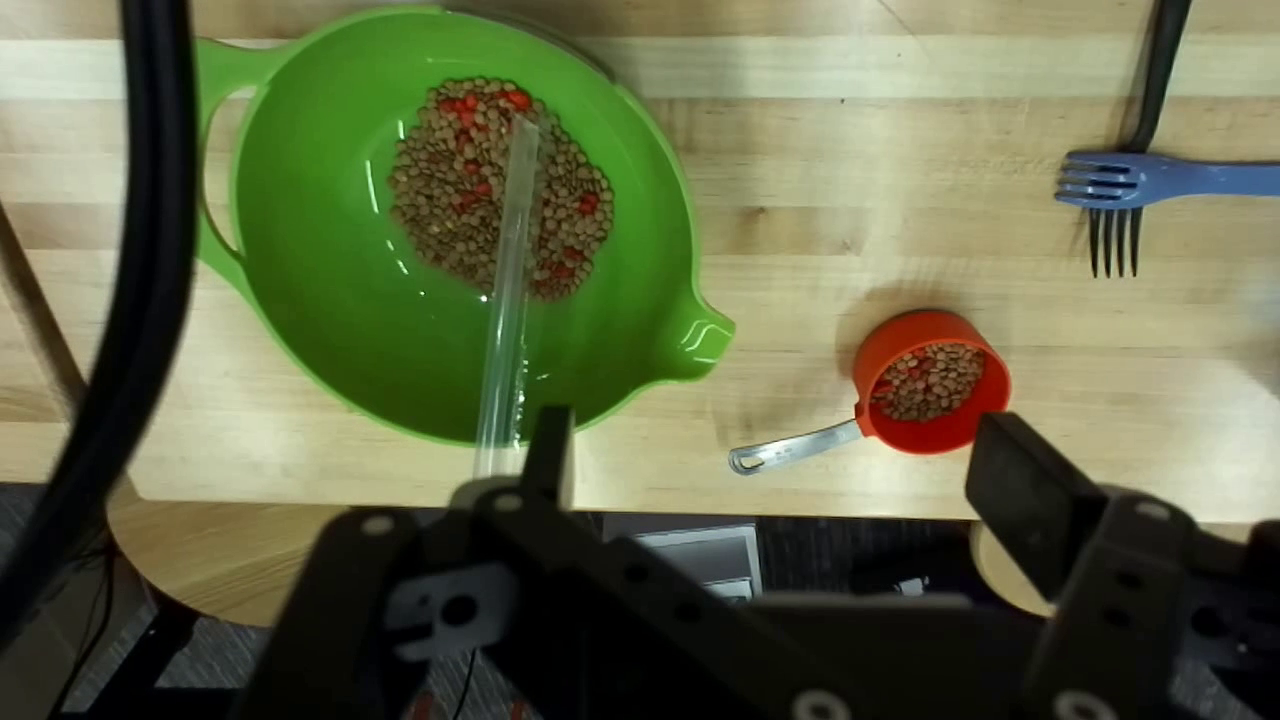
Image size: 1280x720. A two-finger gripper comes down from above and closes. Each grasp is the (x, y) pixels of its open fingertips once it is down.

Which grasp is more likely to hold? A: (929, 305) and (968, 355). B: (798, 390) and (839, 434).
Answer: B

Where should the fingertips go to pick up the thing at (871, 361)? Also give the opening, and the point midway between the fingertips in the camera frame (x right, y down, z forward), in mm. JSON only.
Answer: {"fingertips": [[891, 312], [978, 407]], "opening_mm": 85, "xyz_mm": [161, 1, 398]}

